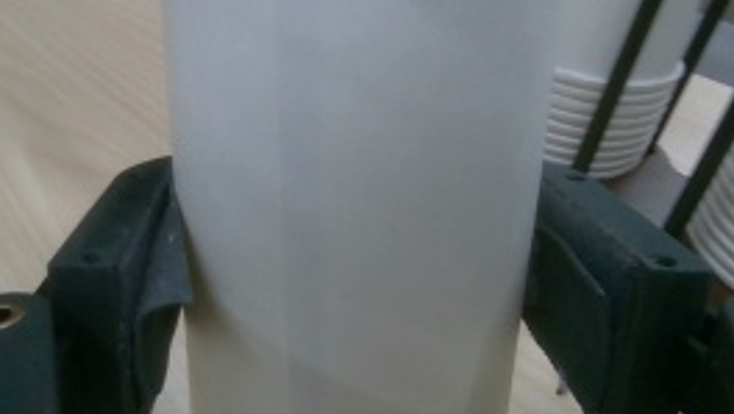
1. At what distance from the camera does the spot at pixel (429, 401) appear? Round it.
about 8 centimeters
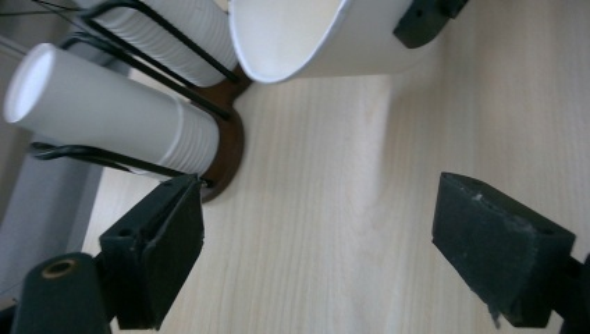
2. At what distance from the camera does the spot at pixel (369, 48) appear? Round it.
about 13 centimeters
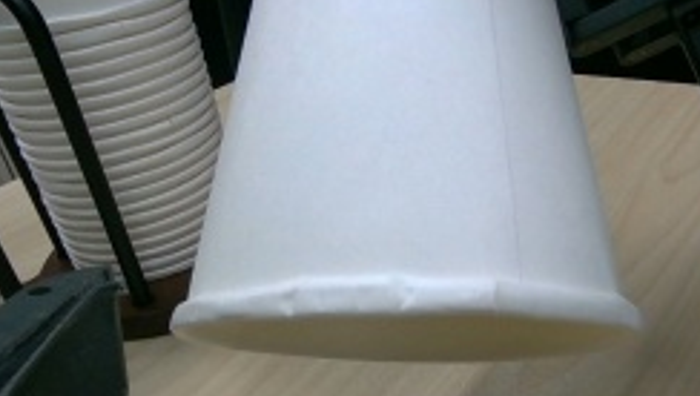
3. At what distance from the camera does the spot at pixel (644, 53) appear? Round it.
about 17 centimeters
